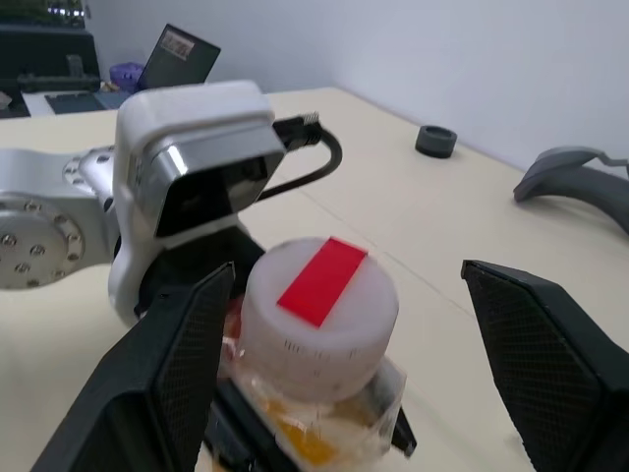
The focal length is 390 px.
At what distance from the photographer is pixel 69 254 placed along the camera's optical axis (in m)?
0.192

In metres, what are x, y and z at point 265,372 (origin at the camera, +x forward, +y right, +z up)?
(0.106, -0.012, -0.037)

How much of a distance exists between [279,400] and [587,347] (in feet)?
0.250

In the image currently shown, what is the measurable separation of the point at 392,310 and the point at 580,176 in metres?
0.517

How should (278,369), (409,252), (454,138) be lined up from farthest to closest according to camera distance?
(454,138) → (409,252) → (278,369)

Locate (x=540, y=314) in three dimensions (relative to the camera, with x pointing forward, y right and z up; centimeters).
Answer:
(7.2, 4.3, -1.4)

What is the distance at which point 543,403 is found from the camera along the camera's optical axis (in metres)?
0.070

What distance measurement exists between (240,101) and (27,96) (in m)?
1.132

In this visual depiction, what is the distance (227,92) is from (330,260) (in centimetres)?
6.5

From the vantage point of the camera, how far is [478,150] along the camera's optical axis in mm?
697

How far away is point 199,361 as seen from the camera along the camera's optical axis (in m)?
0.077

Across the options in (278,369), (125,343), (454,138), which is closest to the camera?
(125,343)

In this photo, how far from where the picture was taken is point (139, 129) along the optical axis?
0.369ft

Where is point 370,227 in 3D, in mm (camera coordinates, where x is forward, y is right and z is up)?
(441, 70, 11)

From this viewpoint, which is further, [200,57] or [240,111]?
[200,57]

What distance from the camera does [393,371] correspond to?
12.1 centimetres

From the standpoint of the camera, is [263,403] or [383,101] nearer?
[263,403]

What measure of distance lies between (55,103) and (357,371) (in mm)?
1130

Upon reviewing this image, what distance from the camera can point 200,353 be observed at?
78mm

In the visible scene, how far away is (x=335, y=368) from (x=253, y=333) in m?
0.024

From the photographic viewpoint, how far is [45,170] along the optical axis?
0.188 metres

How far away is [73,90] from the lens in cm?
103.6

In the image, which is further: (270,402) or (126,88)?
(126,88)
